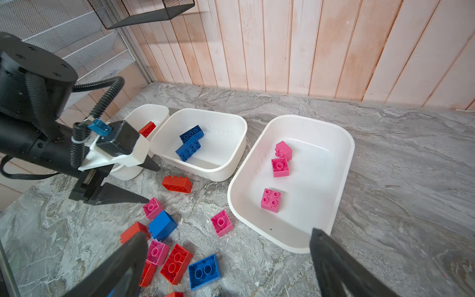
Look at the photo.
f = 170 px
- In a left-right mirrored copy of the photo, which side of the pink brick at (159, 249) is the pink square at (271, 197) on, right or left?
= left
- If the arm on the image's right takes whichever of the two is further right, which does it take, the pink brick at (159, 249) or the pink square?
= the pink square
- A horizontal line sweeps down the photo from the top edge. Which of the blue brick at (203, 270) or the pink square does it touch first?
= the pink square
